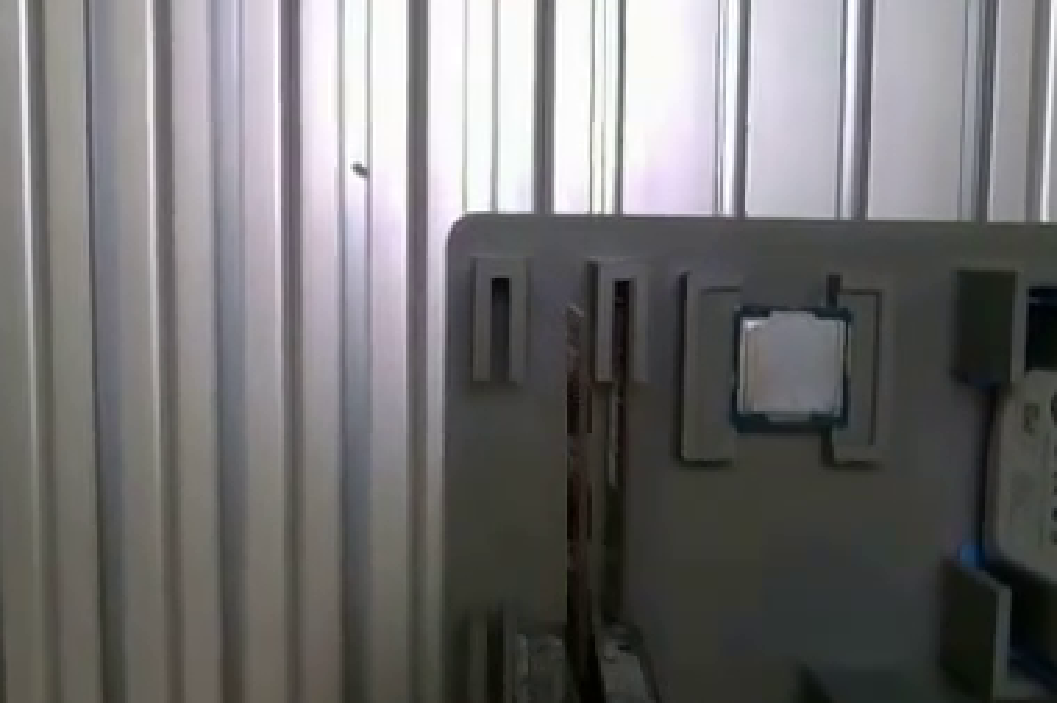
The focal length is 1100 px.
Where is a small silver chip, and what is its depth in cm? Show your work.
Pixel: (788, 351)
Edges: (791, 309), (791, 423)
Span in the image = 423 - 309 = 114 px
True span ~ 3.5 cm
Distance from the camera = focal length * true span / span in the image = 1100 * 3.5 / 114 = 33.8 cm
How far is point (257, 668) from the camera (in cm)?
35.8
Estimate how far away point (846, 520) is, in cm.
35.0
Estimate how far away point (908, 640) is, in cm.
35.4
